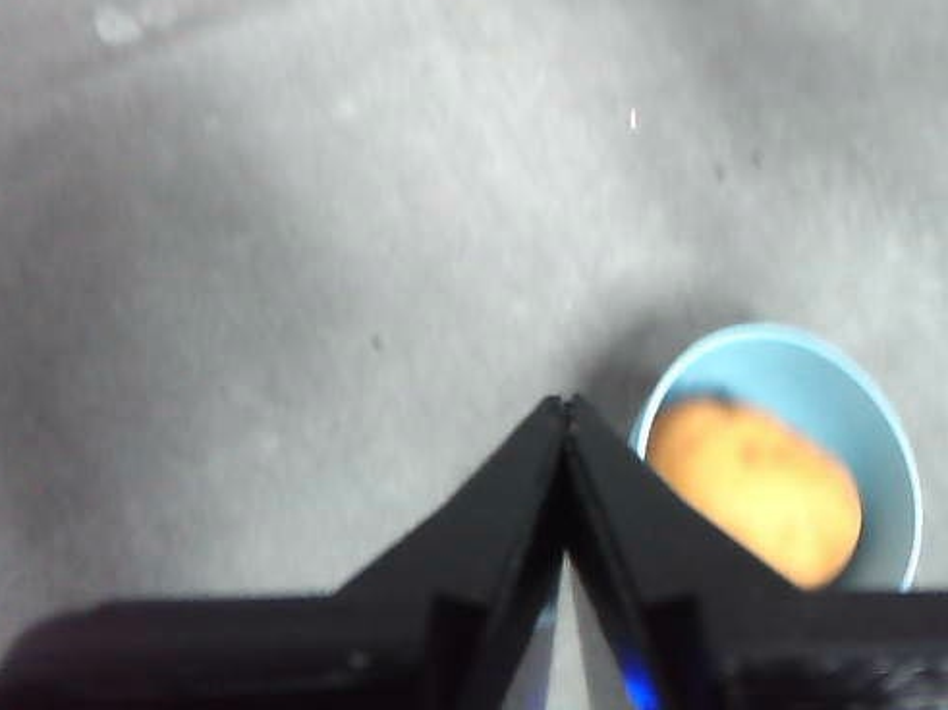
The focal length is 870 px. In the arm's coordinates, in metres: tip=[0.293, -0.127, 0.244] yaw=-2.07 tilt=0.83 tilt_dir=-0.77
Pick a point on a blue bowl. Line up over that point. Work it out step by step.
Blue bowl: pixel (777, 367)
Going straight down, the gripper lands at: (393, 580)
Gap right in the image ≈ 0.148 m
Gap up in the image ≈ 0.082 m
Image right, in the arm's axes = (cos(yaw), sin(yaw)) = (cos(-2.07), sin(-2.07)) = (-0.479, -0.878)
Image up, in the arm's axes = (-sin(yaw), cos(yaw)) = (0.878, -0.479)
Move = gap right × image right + gap up × image up = 0.148 × (-0.479, -0.878) + 0.082 × (0.878, -0.479) = (0.001, -0.169) m
Target = tip + move = (0.293, -0.127) + (0.001, -0.169) = (0.294, -0.296) m
Distance to move = √(0.001² + (-0.169)²) = 0.169 m
Lined up before the move (within 0.02 m)? 0.169 ≥ 0.02, so no
